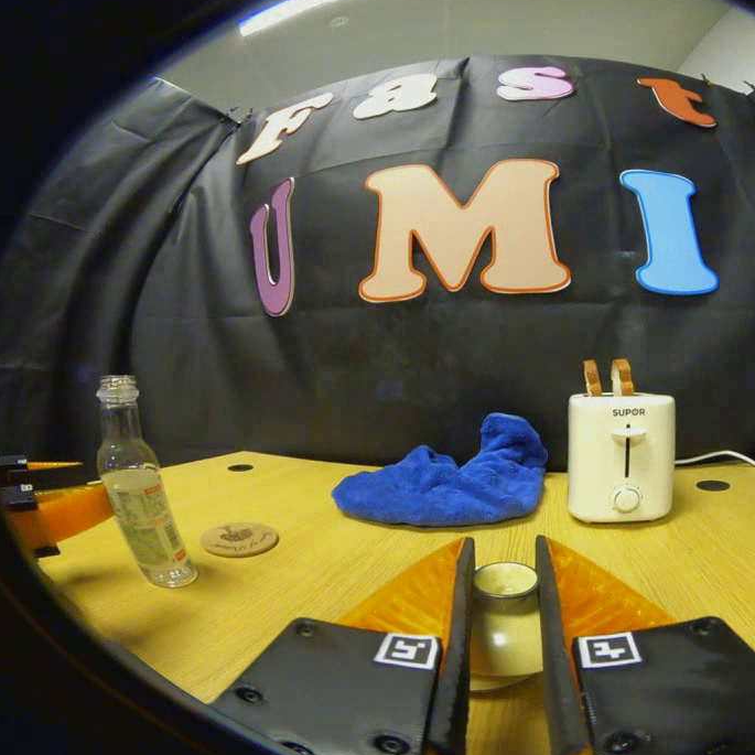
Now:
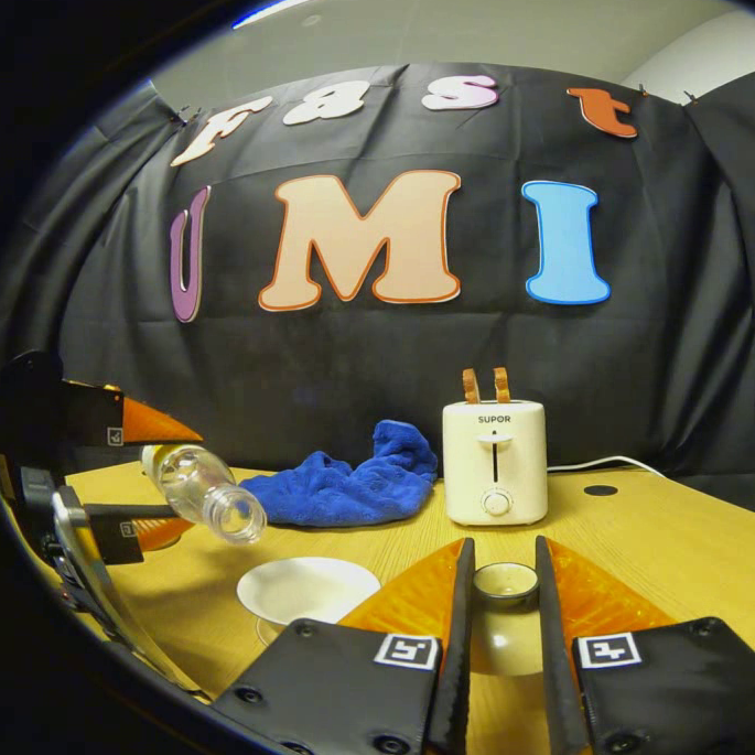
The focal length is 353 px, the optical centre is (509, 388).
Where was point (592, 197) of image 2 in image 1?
[689, 186]
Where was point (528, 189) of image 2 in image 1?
[626, 177]
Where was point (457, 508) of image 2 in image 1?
[583, 505]
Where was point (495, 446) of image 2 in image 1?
[628, 440]
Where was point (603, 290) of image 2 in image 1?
[711, 280]
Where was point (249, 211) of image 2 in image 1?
[338, 203]
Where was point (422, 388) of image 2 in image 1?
[533, 380]
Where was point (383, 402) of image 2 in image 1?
[492, 395]
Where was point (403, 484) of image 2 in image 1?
[518, 479]
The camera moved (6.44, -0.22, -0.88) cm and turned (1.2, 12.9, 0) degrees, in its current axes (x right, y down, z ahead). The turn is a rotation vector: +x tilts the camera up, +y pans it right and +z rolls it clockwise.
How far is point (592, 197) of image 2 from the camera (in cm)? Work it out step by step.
Same point in image 1: (689, 186)
Lens distortion: too large to triangulate
Depth: about 66.4 cm
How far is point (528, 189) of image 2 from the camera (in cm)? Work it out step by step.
Same point in image 1: (626, 177)
Lens distortion: too large to triangulate
Depth: about 63.8 cm
